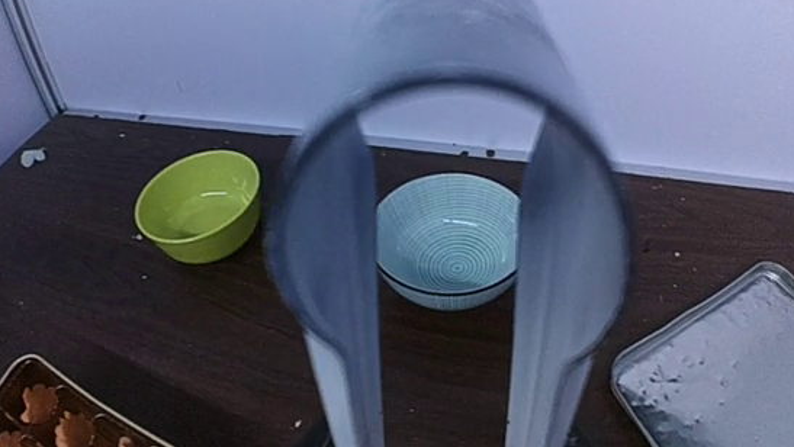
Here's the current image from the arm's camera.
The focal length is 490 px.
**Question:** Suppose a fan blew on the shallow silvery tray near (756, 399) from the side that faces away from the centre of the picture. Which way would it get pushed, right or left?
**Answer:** left

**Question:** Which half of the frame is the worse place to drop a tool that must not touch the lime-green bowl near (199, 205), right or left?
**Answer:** left

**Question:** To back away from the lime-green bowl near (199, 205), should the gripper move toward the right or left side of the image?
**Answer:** right

